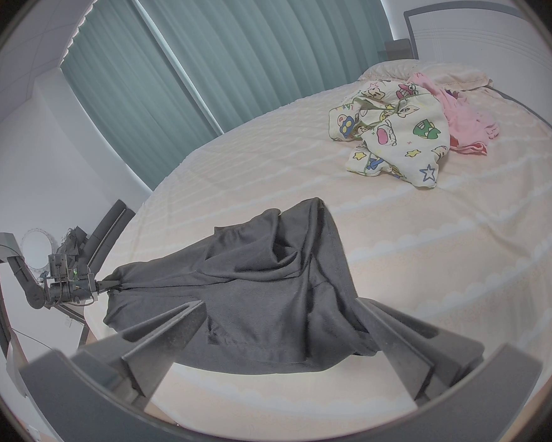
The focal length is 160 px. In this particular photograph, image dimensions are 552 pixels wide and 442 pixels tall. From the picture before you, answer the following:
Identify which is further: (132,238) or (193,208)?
(132,238)

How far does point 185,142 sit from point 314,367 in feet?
6.843

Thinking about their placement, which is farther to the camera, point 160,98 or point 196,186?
point 160,98

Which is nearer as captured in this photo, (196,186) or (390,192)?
(390,192)

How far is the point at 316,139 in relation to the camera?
40.5 cm

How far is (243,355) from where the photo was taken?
140mm

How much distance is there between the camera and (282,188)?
0.319 meters

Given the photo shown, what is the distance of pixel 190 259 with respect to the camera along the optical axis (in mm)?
271

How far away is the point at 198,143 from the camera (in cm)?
160.6

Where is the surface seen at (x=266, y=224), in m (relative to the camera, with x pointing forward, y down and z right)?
(0.232, 0.005, -0.014)

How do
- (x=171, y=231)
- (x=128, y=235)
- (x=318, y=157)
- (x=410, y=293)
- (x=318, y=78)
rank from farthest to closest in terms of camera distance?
(x=318, y=78) > (x=128, y=235) > (x=171, y=231) > (x=318, y=157) > (x=410, y=293)

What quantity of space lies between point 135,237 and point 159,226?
0.669ft

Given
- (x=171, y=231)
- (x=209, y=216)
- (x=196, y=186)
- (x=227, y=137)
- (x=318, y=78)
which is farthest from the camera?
(x=318, y=78)

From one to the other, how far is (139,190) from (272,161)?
8.400 ft

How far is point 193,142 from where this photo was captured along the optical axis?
159.6 cm

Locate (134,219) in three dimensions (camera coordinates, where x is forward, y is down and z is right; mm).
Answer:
(774, -7, -834)

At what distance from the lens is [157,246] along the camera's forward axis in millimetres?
409

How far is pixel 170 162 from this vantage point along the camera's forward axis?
1782 millimetres

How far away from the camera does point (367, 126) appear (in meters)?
0.289

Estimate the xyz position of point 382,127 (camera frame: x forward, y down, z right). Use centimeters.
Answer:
(22.8, -16.2, 18.5)

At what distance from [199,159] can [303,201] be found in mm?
955

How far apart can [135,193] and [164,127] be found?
3.665ft

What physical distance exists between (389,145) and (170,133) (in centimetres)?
206.5
